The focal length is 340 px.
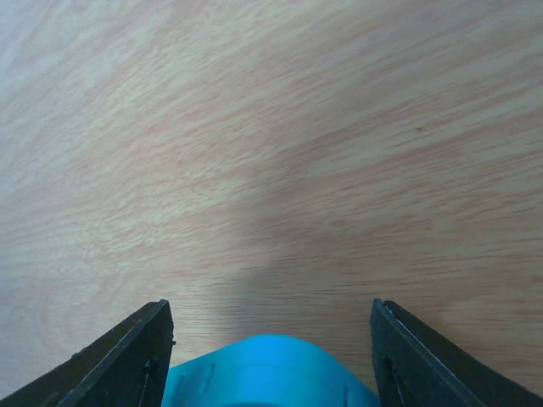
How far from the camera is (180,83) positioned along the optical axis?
143 millimetres

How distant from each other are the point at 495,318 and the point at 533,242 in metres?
0.020

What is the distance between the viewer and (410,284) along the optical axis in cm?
9.2

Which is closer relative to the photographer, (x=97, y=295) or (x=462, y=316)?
(x=462, y=316)

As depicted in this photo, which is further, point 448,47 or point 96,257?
point 96,257

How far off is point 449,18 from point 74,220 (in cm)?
20.4

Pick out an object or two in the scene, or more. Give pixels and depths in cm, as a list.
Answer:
- plug (264, 373): 7.3 cm

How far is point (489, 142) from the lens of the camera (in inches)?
3.21

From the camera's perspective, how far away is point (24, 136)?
23.2 cm

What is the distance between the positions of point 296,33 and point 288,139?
0.035m

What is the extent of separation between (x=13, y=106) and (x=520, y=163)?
0.304 metres

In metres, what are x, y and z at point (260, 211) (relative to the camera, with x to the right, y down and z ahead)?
(-0.003, 0.004, 0.120)

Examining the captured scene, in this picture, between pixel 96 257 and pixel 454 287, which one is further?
pixel 96 257

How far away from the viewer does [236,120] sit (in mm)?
126

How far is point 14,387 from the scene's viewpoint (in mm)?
248

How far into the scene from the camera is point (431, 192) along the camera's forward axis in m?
0.089

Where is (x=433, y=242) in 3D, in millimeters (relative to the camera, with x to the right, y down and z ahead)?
(44, 11, 89)

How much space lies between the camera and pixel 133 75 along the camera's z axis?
161 millimetres
